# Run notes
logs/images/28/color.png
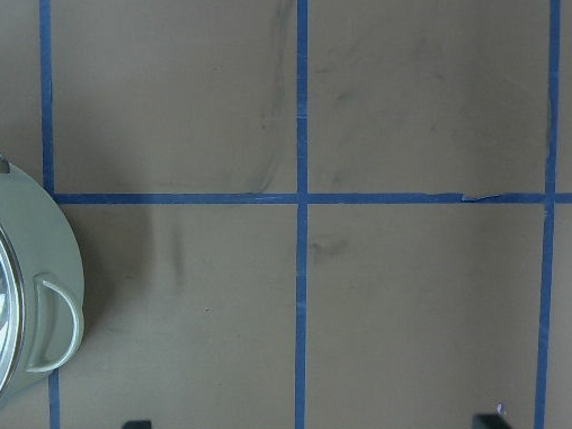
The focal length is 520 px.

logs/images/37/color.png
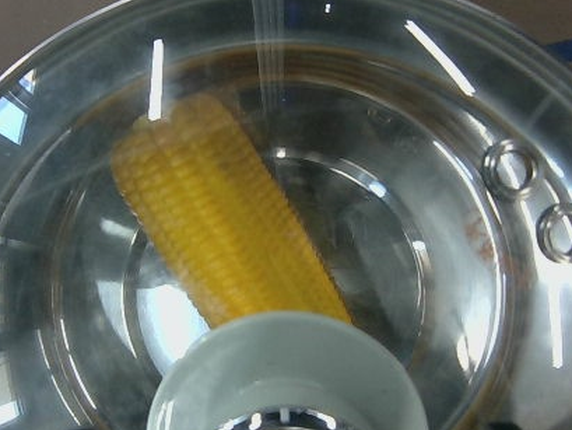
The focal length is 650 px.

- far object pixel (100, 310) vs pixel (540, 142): Pixel (100, 310).
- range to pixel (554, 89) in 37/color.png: 18.4 centimetres.
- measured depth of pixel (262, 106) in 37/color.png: 24.3 centimetres.
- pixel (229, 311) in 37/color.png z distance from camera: 23.4 centimetres.
